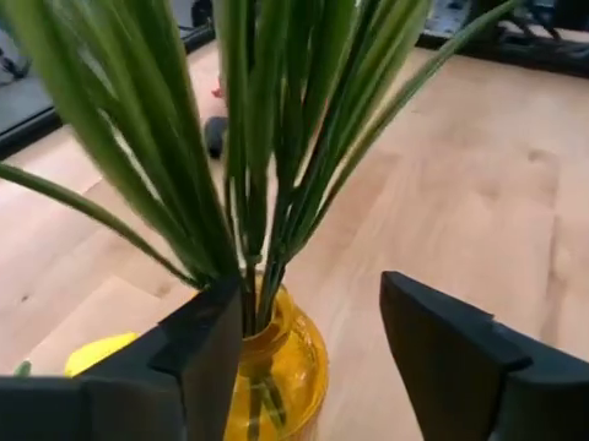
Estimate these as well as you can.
the depth at the spot at 198,401? Roughly is fine.
0.07 meters

Has the spot at 367,398 got more than 0.32 meters of space between it and the camera? True or false?
false

How far back from the lens is the spot at 517,328? Roughly is fine.
0.27 meters

